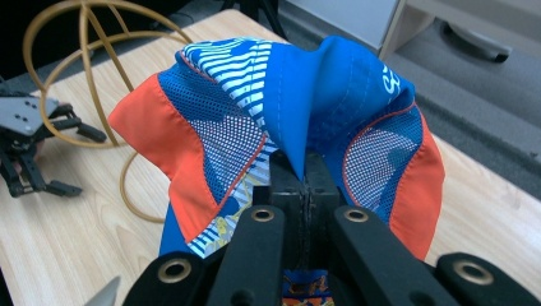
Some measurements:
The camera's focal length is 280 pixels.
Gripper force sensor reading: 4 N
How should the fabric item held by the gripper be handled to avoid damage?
It should be held gently and moved slowly so that its mesh and seams are not snagged or overstretched.

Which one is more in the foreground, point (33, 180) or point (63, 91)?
point (33, 180)

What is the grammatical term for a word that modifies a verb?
A word that modifies a verb is called an adverb.

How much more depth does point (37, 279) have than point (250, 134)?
20.6 cm

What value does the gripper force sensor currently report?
4 N

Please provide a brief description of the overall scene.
A black gripper is pinching a colourful fabric item above a light wooden table. A coiled tan cable or tube and another black and grey mechanical device are visible on the left. The background includes a grey floor and pieces of furniture.

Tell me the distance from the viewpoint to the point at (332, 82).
10.9 cm

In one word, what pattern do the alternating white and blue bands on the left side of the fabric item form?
Stripes

